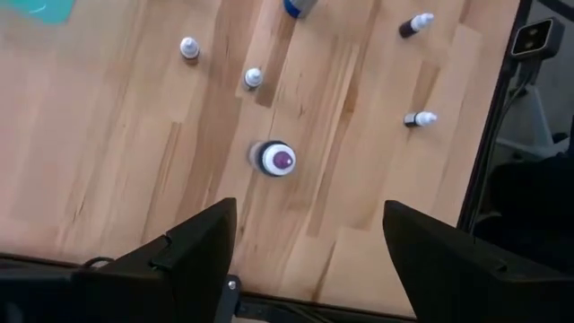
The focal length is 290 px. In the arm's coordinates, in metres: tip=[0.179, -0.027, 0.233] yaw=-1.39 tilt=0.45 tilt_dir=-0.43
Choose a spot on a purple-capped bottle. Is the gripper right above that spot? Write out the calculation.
Purple-capped bottle: pixel (275, 159)
Going straight down, the gripper lands at: (244, 183)
Gap right in the picture ~ 0.016 m
Gap up in the picture ~ 0.025 m
Picture right, in the arm's axes = (cos(yaw), sin(yaw)) = (cos(-1.39), sin(-1.39)) = (0.180, -0.984)
Picture up, in the arm's axes = (-sin(yaw), cos(yaw)) = (0.984, 0.180)
Move = gap right * picture right + gap up * picture up = 0.016 * (0.180, -0.984) + 0.025 * (0.984, 0.180) = (0.027, -0.011) m
Target = tip + move = (0.179, -0.027) + (0.027, -0.011) = (0.206, -0.038) m
Distance to move = sqrt(0.027**2 + (-0.011)**2) = 0.029 m
Lined up (within 0.02 m)? 0.029 >= 0.02, so no
